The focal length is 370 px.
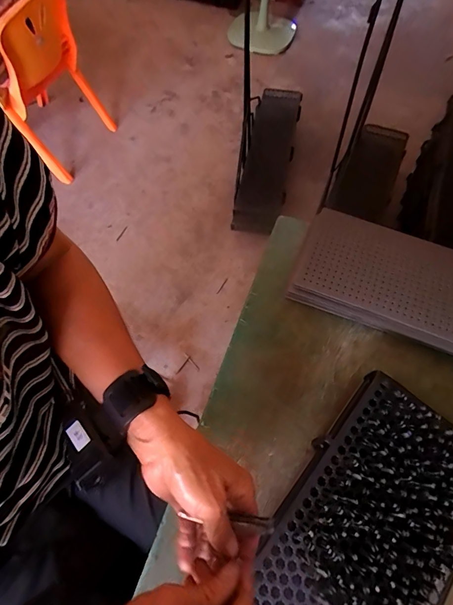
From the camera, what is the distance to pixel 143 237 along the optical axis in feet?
3.857

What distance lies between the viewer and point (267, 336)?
0.473m

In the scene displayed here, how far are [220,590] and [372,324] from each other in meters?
0.336

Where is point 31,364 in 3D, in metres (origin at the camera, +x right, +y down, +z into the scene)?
(-0.166, 0.052, 0.313)

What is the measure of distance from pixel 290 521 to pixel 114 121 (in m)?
1.453

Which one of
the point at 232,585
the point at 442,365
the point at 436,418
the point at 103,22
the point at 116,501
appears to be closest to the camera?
the point at 232,585

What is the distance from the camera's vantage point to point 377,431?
1.167ft

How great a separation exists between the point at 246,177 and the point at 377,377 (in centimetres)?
94.4

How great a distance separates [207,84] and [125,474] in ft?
5.048

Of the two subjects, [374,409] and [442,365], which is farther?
[442,365]

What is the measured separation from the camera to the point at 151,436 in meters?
0.282

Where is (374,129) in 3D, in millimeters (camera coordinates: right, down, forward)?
(500, -584, 1244)

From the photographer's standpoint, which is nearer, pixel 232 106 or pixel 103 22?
pixel 232 106

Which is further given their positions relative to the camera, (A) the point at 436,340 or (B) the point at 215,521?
(A) the point at 436,340

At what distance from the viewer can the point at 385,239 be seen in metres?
0.506

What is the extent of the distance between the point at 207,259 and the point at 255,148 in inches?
15.73

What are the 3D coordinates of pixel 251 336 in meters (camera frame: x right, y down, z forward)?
(0.033, 0.044, 0.472)

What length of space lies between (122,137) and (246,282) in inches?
30.31

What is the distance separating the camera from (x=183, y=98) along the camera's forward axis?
58.51 inches

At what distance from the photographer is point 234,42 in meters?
1.559

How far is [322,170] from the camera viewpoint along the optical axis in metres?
1.660

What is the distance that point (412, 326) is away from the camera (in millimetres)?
453

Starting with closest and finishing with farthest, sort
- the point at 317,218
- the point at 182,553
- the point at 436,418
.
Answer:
1. the point at 182,553
2. the point at 436,418
3. the point at 317,218
